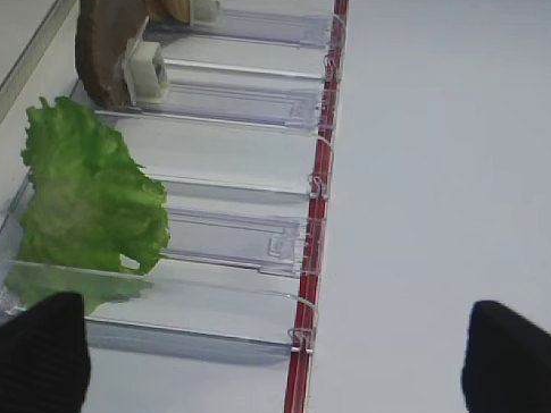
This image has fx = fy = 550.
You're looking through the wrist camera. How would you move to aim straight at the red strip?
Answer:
1.0 centimetres right; 11.5 centimetres down.
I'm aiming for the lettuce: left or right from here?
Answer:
Left.
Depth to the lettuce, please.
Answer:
28.2 centimetres.
